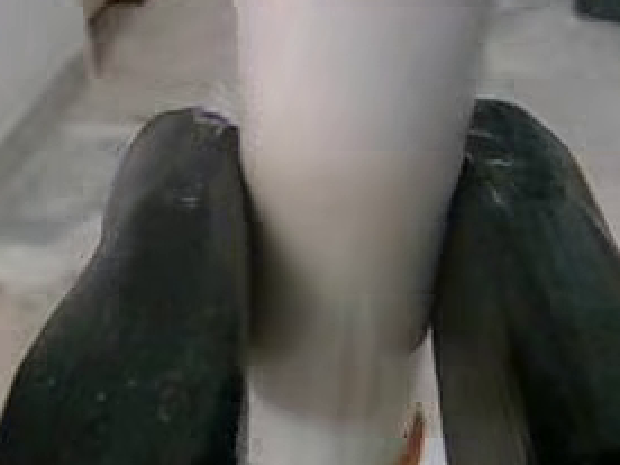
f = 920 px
[request] depth from camera for the point at column 475, row 230
Answer in centimetres.
[reply] 8.0 centimetres
[request] Could you estimate how much farther the point at column 360, row 430 is from the camera than the point at column 380, row 61, in centimetres?
[reply] 3.5 centimetres
[request] Between the point at column 475, row 230 and the point at column 376, row 19, how far is it, in centimetres?
[reply] 2.4 centimetres
[request] Estimate the distance that separates the point at column 383, row 329 and the point at column 407, row 122. Answer in centimetres.
[reply] 2.6 centimetres
[request] What's the depth to the point at column 477, row 221, in centimetres?
[reply] 8.1 centimetres
[request] At what distance from the camera does the point at column 376, row 19 appear, in centimetres?
[reply] 6.5 centimetres
